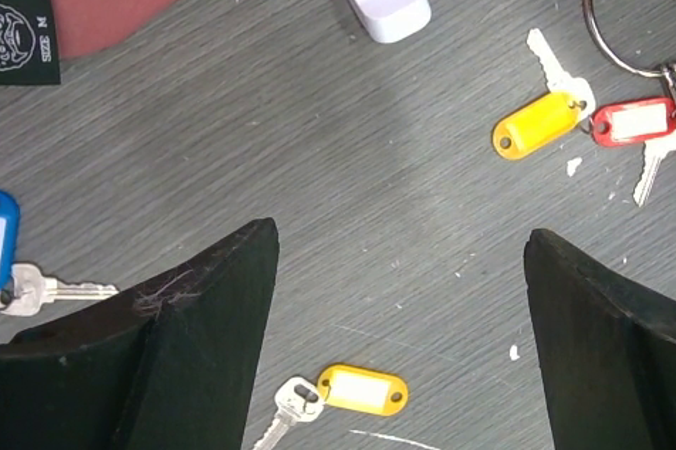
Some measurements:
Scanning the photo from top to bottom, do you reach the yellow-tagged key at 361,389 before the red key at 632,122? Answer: no
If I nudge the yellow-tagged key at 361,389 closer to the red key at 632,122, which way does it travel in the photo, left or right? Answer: right
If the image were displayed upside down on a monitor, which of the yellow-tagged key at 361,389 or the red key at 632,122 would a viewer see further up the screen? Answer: the yellow-tagged key
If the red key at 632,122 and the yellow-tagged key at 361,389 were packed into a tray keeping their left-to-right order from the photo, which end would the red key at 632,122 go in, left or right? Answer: right
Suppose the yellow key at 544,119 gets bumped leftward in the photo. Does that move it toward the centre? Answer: yes
